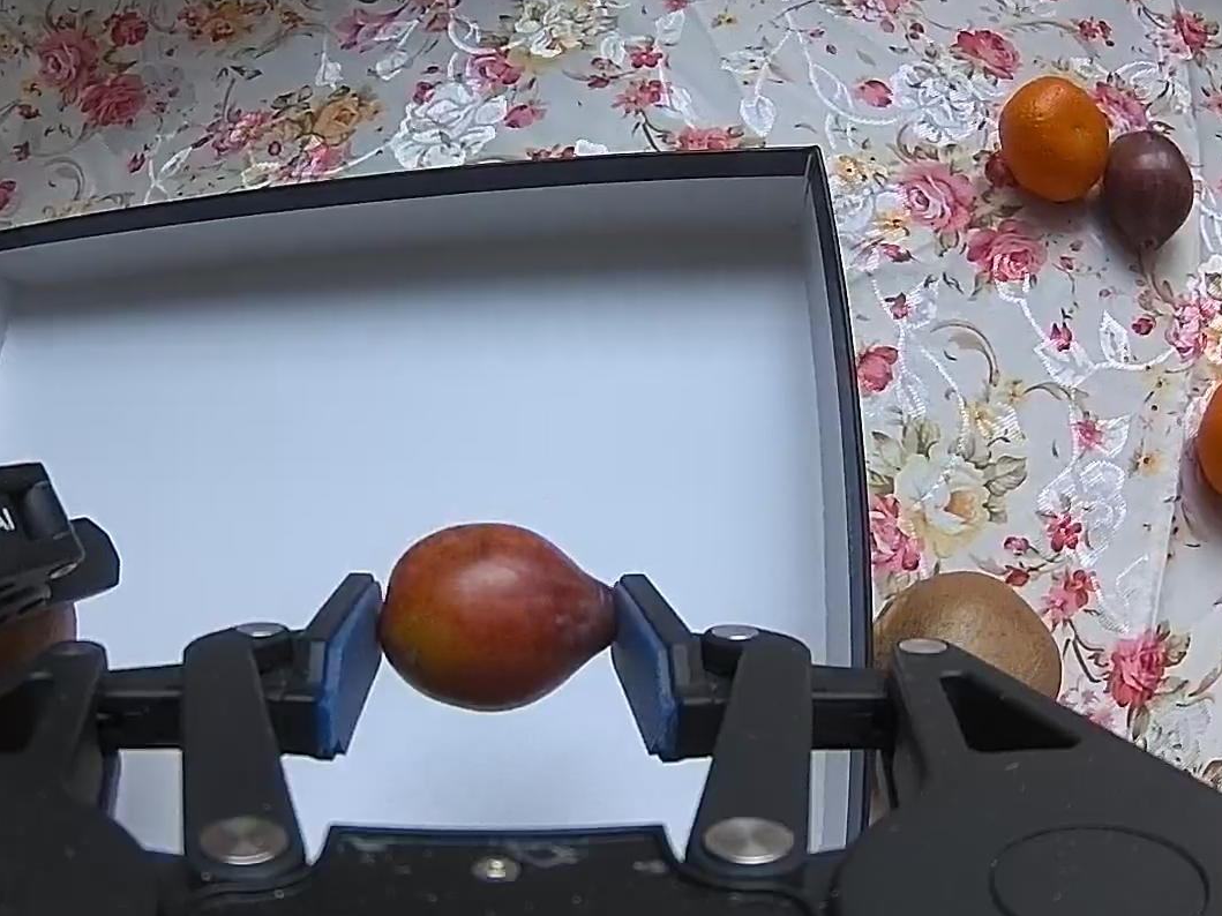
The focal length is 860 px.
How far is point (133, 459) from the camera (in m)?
0.279
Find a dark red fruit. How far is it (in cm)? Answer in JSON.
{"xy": [493, 617], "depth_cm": 12.0}
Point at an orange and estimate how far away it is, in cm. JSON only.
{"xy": [1051, 128], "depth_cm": 22.0}
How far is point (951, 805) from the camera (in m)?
0.055
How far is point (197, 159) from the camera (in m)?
0.333
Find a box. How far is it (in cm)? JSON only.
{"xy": [269, 389], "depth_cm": 27.5}
